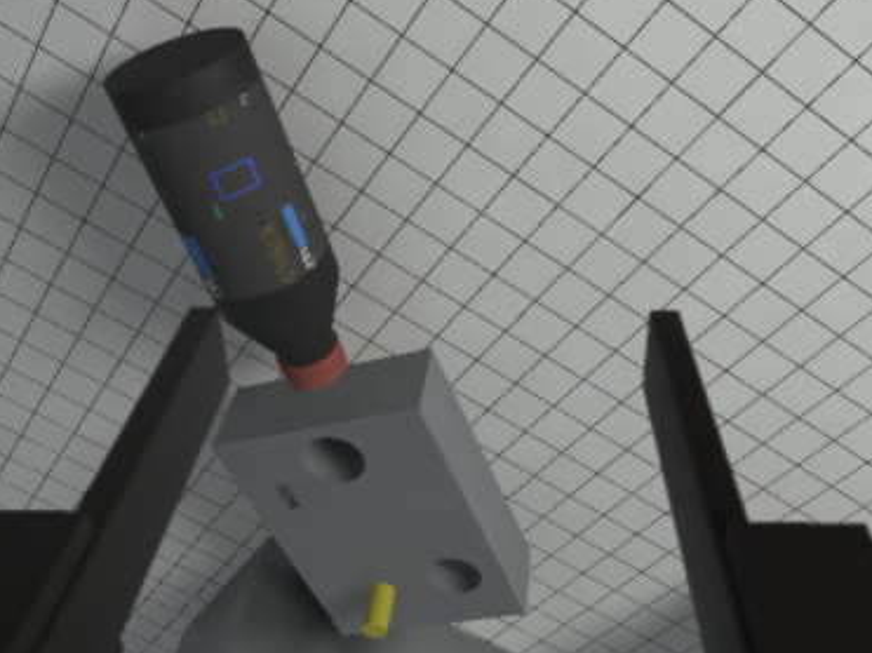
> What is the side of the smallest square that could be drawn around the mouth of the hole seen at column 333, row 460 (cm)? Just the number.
3.2
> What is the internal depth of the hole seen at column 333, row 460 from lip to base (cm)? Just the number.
2.4
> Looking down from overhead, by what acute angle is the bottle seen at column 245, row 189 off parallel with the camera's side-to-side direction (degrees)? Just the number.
74
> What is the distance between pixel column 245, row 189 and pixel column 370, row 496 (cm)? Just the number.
18.3
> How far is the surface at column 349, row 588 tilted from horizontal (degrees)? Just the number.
0
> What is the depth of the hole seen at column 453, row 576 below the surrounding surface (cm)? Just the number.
1.3
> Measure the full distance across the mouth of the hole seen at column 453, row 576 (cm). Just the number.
2.9
